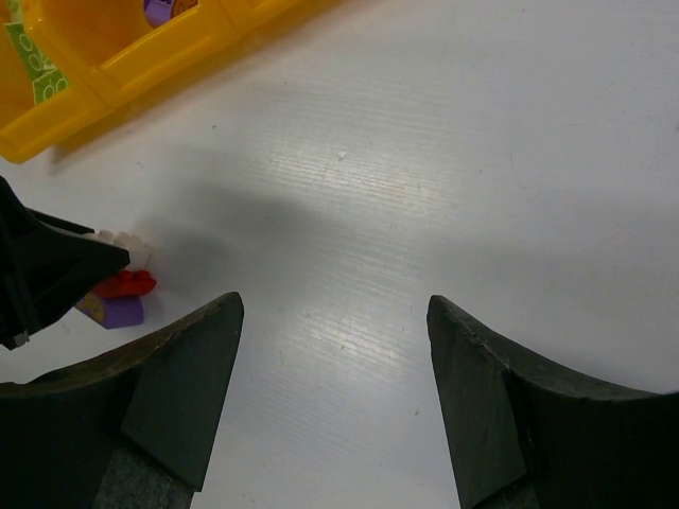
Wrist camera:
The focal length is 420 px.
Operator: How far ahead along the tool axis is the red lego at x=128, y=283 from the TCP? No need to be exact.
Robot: about 97 mm
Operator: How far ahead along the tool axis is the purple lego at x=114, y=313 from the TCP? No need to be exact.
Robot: about 77 mm
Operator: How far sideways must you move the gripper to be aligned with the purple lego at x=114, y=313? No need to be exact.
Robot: left 167 mm
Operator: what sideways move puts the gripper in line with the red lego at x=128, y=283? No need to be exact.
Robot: left 159 mm
